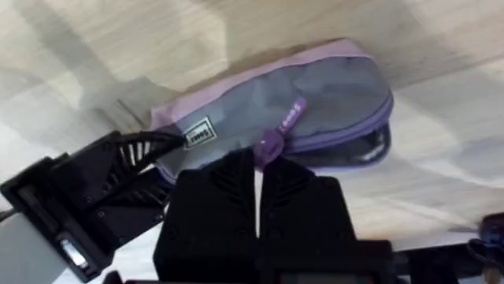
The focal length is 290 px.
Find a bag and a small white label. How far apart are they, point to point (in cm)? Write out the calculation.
Bag: pixel (302, 109), depth ≈ 21.3 cm
Small white label: pixel (200, 133), depth ≈ 25.7 cm
Difference in the image plane ≈ 8.5 cm
Depth difference = 25.7 − 21.3 = 4.4 cm
Total distance = √(difference in the image plane² + depth difference²) = √(8.5² + 4.4²) = 9.6 cm
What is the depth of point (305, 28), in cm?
24.2
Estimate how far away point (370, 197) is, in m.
0.395
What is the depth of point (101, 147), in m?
0.232
